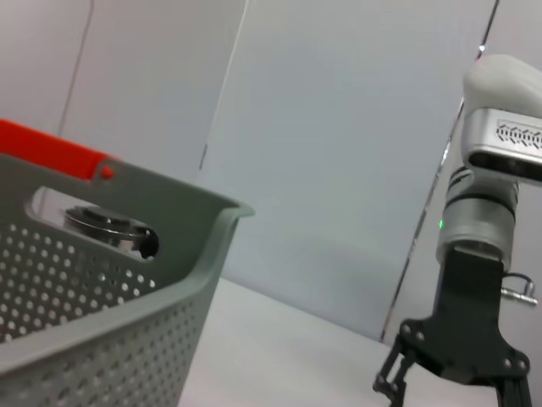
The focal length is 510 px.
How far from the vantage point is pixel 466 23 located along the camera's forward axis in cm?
79.3

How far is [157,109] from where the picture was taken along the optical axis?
36.09 inches

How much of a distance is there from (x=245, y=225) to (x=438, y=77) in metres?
0.393

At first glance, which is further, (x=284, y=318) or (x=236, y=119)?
(x=236, y=119)

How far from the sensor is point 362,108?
83.9cm

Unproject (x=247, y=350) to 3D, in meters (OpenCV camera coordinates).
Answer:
(-0.021, 0.172, 0.619)

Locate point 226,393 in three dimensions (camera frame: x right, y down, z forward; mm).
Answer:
(-37, 179, 500)

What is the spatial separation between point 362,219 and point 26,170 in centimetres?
56.5

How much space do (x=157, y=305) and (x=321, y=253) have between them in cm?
66.1

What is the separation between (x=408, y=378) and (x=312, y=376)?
0.559 ft

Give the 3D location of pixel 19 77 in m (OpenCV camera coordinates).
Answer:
(-0.236, -0.125, 0.502)

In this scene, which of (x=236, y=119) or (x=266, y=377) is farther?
(x=236, y=119)

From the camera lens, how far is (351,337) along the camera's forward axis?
797 millimetres

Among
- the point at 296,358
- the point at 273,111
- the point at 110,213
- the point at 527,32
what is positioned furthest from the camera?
the point at 273,111

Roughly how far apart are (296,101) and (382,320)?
386mm

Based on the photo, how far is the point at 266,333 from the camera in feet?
2.280

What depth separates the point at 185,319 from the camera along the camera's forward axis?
277mm

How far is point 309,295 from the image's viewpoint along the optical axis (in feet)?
2.835

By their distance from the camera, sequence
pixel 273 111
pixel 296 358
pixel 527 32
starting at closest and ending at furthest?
pixel 296 358 → pixel 527 32 → pixel 273 111

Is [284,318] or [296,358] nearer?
[296,358]

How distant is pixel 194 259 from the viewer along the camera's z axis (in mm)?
353

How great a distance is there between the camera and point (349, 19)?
84.5 centimetres

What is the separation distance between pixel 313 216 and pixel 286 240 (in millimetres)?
62
